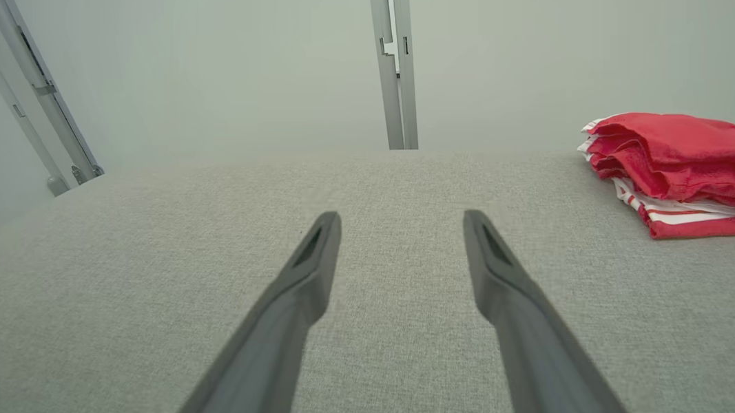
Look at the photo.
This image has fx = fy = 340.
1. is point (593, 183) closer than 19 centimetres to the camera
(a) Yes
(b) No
b
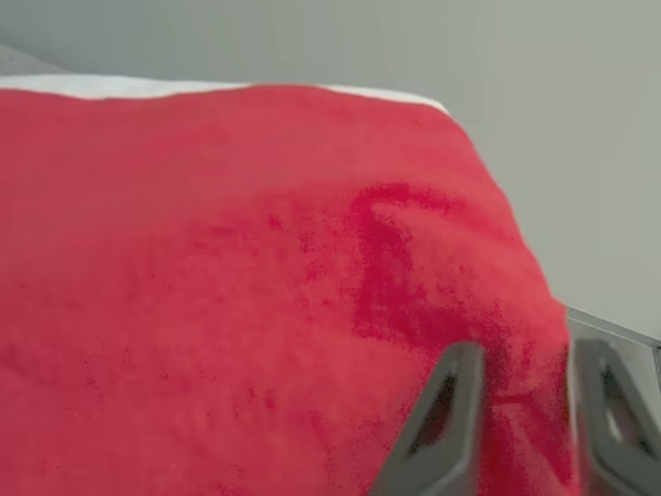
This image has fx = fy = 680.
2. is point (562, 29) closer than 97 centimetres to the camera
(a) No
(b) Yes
b
